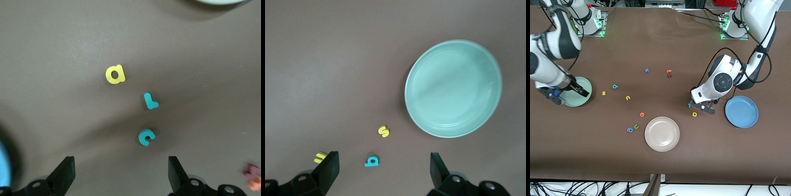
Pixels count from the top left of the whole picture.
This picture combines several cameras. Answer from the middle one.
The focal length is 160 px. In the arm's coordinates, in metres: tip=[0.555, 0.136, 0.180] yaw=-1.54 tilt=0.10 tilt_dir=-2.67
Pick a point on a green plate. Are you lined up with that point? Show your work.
Green plate: at (453, 88)
Spot straight below the gripper: (387, 109)
Offset right in the image ~ 0.141 m
Offset up in the image ~ 0.045 m
Image right, in the arm's axes = (cos(yaw), sin(yaw)) = (cos(-1.54), sin(-1.54)) = (0.031, -1.000)
Image up, in the arm's axes = (-sin(yaw), cos(yaw)) = (1.000, 0.031)
Move = offset right * image right + offset up * image up = 0.141 * (0.031, -1.000) + 0.045 * (1.000, 0.031) = (0.049, -0.140) m
New position = tip + move = (0.555, 0.136) + (0.049, -0.140) = (0.604, -0.004) m
Distance to move = sqrt(0.049**2 + (-0.140)**2) = 0.148 m
Lined up (within 0.02 m)? 0.148 >= 0.02, so no
